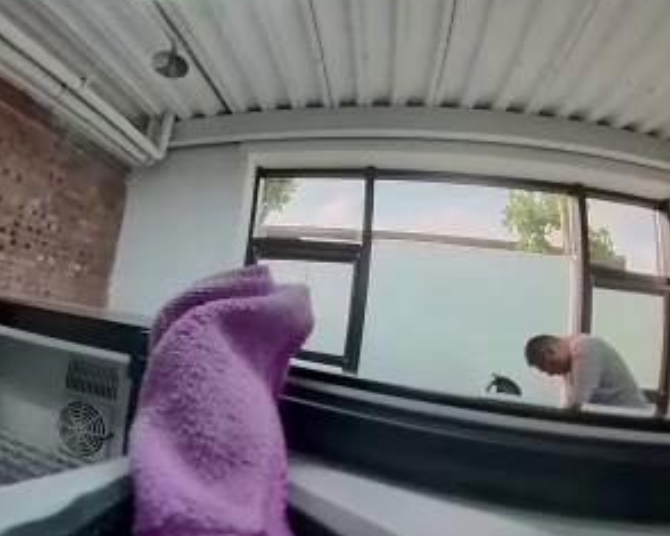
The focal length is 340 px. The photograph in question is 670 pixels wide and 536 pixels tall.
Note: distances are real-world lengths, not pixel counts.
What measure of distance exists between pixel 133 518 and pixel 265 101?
2.673 meters

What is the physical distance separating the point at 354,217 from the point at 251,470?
2.713 metres

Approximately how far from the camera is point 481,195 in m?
2.774

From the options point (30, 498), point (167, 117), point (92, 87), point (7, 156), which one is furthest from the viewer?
point (167, 117)

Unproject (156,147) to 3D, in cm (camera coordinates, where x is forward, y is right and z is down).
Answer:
(236.6, -132.9, -98.1)

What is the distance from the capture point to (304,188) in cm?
280.6

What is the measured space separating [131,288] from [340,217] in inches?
70.07

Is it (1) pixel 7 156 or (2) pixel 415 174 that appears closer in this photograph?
(1) pixel 7 156

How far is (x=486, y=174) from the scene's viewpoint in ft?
9.077

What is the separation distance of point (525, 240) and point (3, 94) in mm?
3640

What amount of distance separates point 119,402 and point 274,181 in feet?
8.607

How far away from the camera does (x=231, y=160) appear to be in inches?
102.32

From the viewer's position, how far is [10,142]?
1345mm

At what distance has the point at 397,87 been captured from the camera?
2.227m

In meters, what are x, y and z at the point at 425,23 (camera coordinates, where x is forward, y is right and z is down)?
(1.690, 0.543, -1.240)

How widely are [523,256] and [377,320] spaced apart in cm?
120.2

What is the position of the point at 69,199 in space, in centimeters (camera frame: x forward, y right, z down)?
(188.1, -178.1, -51.7)

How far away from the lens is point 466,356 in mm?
2557

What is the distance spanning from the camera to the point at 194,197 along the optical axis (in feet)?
8.377

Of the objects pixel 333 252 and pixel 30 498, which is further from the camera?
pixel 333 252

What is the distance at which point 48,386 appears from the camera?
0.361 m

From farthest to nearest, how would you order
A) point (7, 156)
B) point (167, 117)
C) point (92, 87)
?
point (167, 117) > point (92, 87) > point (7, 156)

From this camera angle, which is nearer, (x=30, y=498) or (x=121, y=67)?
(x=30, y=498)
